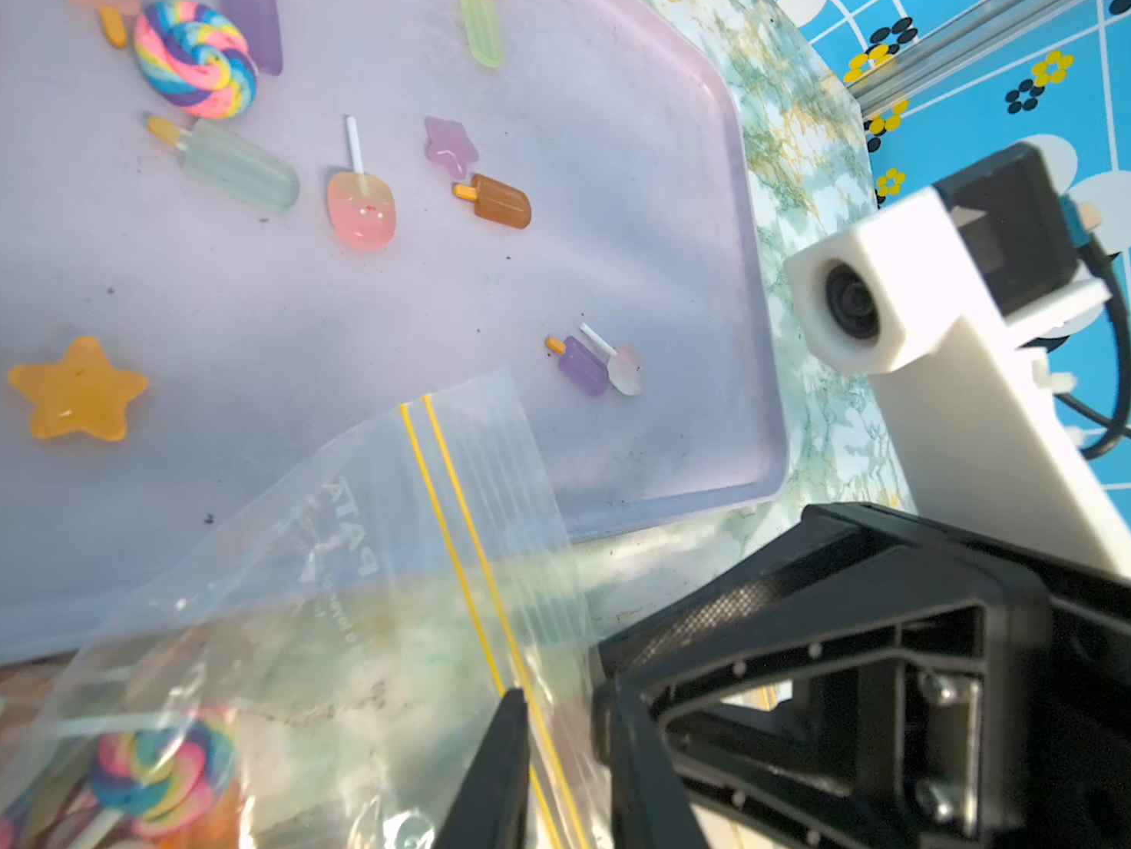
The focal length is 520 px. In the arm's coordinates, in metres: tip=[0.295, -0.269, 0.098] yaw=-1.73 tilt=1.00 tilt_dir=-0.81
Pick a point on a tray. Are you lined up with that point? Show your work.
Tray: at (1, 209)
Going straight down, the gripper lands at: (366, 661)
Error right in the picture ≈ -0.095 m
Error up in the picture ≈ 0.097 m
Picture right, in the arm's axes = (cos(yaw), sin(yaw)) = (cos(-1.73), sin(-1.73)) = (-0.159, -0.987)
Picture up, in the arm's axes = (-sin(yaw), cos(yaw)) = (0.987, -0.159)
Move = error right · picture right + error up · picture up = -0.095 · (-0.159, -0.987) + 0.097 · (0.987, -0.159) = (0.111, 0.078) m
New position = tip + move = (0.295, -0.269) + (0.111, 0.078) = (0.406, -0.191) m
Distance to move = √(0.111² + 0.078²) = 0.136 m
Lined up (within 0.02 m)? 0.136 ≥ 0.02, so no
